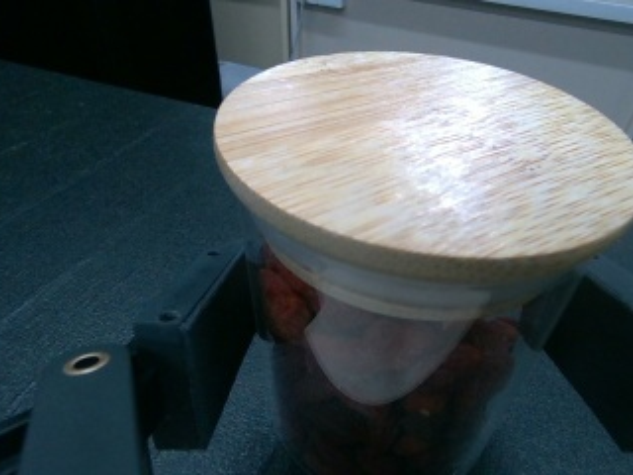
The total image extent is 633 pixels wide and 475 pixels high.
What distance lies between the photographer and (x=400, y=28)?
138.9 centimetres

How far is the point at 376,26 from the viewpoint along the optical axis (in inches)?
55.86

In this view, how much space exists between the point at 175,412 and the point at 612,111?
1.567 m

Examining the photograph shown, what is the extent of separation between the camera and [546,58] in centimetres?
124.3

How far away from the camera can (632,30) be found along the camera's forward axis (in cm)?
110.8

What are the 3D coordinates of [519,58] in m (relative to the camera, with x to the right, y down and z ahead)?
(0.630, -0.558, 1.277)

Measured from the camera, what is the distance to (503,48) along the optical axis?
1.283 meters

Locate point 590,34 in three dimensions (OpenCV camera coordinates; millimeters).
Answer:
(786, -584, 1157)

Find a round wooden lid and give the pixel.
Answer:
(432, 157)

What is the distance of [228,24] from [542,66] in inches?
45.13

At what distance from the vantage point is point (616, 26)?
1.120 metres

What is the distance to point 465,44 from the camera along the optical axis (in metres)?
1.325

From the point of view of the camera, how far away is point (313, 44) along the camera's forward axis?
61.32 inches
